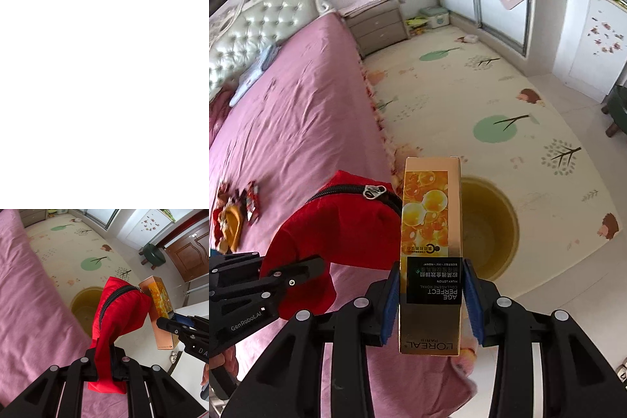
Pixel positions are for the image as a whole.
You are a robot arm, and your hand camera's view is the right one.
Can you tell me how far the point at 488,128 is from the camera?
0.79 metres

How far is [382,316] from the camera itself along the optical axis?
0.07m

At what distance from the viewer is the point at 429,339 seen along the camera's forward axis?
0.09m

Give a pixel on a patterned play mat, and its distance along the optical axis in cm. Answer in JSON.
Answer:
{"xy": [480, 96], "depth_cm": 84.4}

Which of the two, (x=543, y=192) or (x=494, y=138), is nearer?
(x=543, y=192)

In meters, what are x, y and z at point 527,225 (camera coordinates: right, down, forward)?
(0.407, 0.058, 0.655)

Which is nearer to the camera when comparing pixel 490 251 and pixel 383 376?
pixel 383 376

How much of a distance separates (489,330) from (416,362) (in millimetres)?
239

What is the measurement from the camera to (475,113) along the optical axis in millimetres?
824

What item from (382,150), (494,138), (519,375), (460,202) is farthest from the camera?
(494,138)

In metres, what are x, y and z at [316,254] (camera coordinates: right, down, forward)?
(-0.080, 0.035, 0.136)

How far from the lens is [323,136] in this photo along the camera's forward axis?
328 mm

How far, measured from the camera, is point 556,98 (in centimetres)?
75.8

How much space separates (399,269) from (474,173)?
28.02 inches

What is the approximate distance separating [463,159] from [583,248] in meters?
0.62

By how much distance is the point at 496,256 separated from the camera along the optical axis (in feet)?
2.01

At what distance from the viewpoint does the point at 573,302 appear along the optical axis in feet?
1.74

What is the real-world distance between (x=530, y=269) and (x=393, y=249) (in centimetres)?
66.2

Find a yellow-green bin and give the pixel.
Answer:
[492,225]
